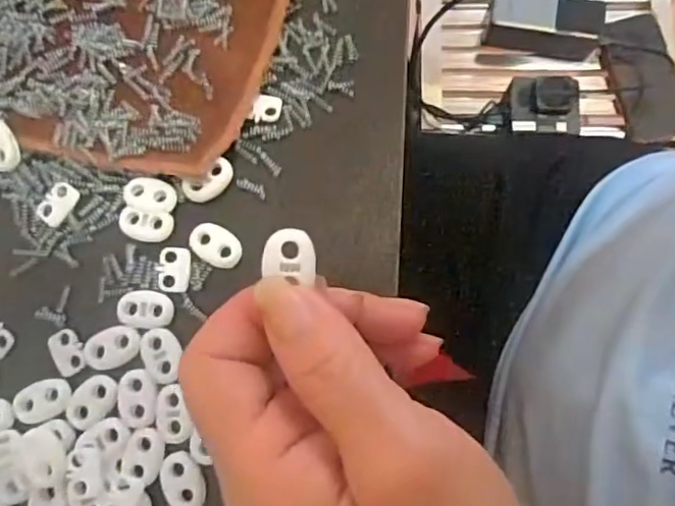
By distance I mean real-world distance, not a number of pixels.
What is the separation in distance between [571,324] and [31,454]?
25.5 cm

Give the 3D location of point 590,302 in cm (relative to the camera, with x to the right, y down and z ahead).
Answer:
(13.0, 2.6, 30.5)

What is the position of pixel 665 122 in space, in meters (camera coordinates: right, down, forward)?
(0.387, -0.154, 0.705)

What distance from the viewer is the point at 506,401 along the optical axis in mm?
341

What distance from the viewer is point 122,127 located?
256mm

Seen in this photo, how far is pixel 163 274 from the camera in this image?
246mm

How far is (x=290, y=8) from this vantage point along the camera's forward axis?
0.27m

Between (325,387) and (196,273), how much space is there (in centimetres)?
11.6

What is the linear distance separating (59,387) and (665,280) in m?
0.27

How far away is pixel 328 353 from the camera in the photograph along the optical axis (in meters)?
0.15

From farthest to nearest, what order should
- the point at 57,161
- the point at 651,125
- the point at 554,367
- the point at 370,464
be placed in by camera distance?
the point at 651,125 → the point at 554,367 → the point at 57,161 → the point at 370,464

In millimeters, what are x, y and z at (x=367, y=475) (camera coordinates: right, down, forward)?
(7, 54, 144)

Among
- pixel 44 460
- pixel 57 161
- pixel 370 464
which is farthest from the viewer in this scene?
pixel 57 161

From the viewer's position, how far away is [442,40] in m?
0.73

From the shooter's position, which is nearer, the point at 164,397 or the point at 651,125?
the point at 164,397

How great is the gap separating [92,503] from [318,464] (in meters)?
0.12

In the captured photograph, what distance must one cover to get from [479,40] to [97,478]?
26.45 inches

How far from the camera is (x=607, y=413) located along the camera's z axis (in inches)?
10.55

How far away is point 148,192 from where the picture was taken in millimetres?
250

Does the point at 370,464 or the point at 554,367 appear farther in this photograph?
the point at 554,367

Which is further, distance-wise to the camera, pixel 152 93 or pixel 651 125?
pixel 651 125

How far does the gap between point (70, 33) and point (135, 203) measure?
0.09 metres

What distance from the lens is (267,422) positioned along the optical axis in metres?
0.15
